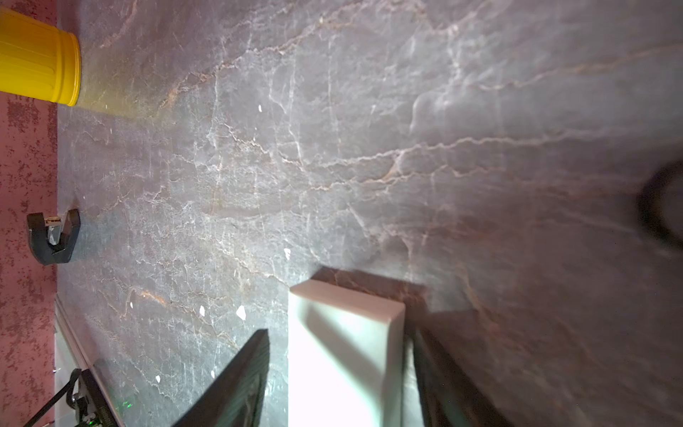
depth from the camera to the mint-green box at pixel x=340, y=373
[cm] Maybe 9.6 cm.
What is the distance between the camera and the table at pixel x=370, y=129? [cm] About 10.5 cm from the camera.
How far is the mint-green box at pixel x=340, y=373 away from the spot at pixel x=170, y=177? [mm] I get 195 mm.
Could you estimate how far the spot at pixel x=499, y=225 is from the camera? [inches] Estimated at 3.2 in.
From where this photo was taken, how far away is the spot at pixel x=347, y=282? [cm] 11.4 cm.
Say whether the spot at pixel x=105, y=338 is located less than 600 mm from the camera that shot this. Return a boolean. true
